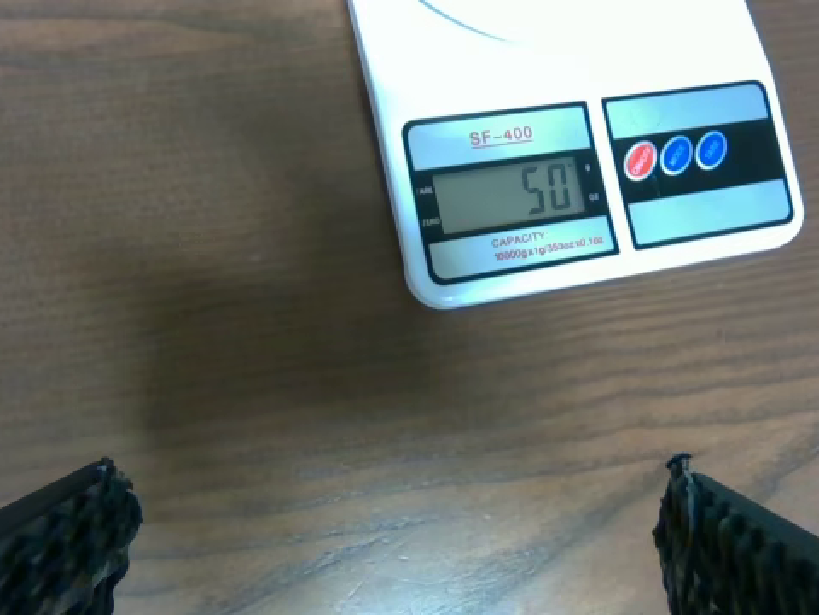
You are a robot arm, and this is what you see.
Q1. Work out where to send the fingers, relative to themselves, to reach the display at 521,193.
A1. That's 4.1 centimetres right, 2.4 centimetres up and 11.5 centimetres forward.

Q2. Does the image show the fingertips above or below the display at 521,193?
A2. The fingertips appear below the display at 521,193 in the image.

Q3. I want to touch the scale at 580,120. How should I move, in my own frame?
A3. Go 6.3 centimetres right, 4.6 centimetres up and 13.2 centimetres forward.

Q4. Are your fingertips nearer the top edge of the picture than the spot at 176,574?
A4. Yes.

